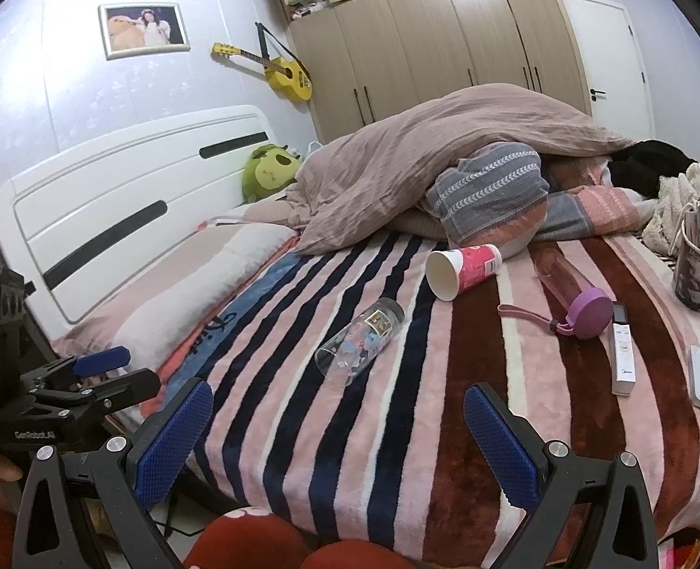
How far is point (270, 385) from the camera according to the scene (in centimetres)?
39.7

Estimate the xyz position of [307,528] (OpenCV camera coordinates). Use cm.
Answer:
(-5.0, 30.9, 28.2)

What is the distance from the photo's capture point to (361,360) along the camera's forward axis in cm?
39.1

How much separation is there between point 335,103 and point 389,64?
1.725 feet

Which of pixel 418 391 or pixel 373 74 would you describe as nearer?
pixel 418 391

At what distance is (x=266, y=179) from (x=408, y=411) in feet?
3.917

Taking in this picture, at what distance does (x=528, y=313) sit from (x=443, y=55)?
2.024 metres

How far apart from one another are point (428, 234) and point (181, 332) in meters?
0.598

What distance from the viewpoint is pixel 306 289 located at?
2.024 ft

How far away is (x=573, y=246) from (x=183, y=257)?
3.280ft

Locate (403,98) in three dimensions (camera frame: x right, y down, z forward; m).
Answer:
(0.397, -1.330, 1.818)

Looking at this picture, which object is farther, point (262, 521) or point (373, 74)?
point (373, 74)

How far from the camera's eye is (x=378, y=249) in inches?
29.11

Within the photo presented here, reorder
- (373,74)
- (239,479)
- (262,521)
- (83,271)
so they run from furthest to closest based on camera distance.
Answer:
1. (373,74)
2. (83,271)
3. (239,479)
4. (262,521)

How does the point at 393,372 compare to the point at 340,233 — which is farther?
the point at 340,233

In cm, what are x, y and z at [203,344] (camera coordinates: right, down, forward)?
(-28.1, 11.4, 51.8)

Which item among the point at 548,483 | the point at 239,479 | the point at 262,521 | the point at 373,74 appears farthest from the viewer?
the point at 373,74

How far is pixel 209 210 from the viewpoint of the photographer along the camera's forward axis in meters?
1.089

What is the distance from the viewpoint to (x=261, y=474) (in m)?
0.297

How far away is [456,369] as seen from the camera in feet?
1.114

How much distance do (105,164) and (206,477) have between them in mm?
969

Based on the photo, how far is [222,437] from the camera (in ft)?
1.118

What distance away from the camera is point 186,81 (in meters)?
1.048
